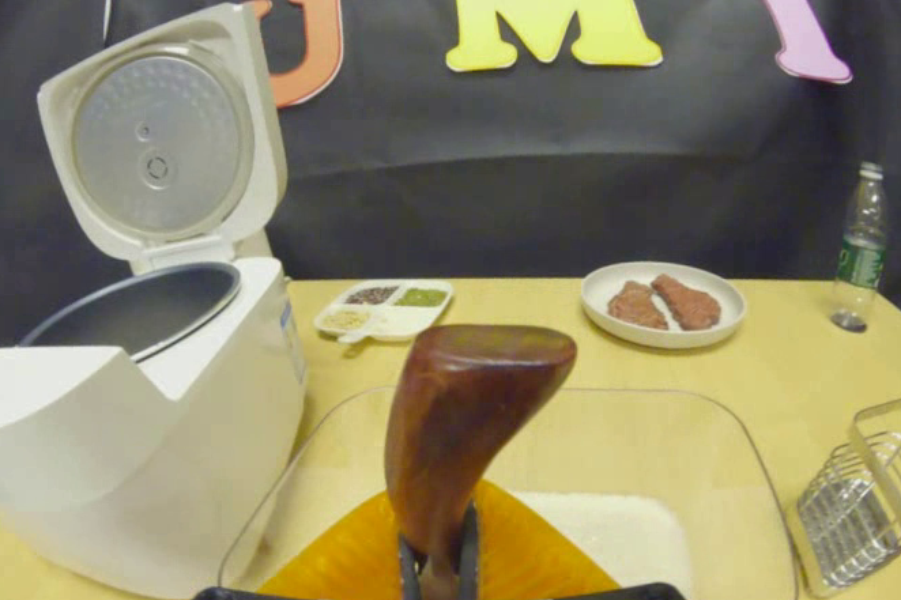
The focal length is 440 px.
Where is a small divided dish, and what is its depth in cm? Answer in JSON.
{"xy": [385, 308], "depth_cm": 54.9}
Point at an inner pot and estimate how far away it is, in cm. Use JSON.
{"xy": [136, 308], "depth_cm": 31.1}
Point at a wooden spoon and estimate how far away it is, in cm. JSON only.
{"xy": [463, 414], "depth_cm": 7.9}
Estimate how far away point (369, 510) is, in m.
0.118
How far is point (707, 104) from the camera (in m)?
0.514
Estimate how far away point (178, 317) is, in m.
0.317
